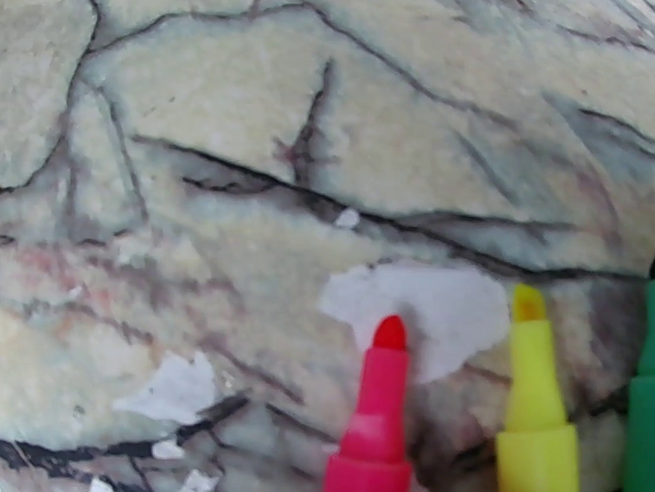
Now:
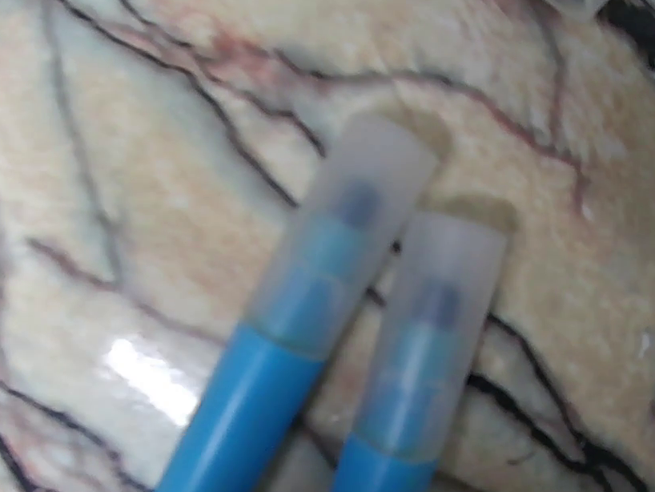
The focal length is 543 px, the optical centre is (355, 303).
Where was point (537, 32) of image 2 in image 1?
out of view
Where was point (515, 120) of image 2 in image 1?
out of view
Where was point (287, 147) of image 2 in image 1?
out of view
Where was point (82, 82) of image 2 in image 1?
out of view
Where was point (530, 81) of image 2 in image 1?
out of view
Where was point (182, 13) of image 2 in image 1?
out of view
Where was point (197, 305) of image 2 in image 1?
out of view
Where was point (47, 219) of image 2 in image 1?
out of view
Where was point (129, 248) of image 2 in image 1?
out of view
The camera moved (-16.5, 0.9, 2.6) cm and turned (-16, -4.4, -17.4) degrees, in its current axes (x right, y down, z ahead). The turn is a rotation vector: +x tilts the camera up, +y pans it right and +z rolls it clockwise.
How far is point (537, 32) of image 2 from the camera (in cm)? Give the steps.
In image 1: out of view, so can't triangulate
Depth by eye ≈ 8.1 cm
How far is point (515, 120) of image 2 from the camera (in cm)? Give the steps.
In image 1: out of view, so can't triangulate
Depth by eye ≈ 8.3 cm
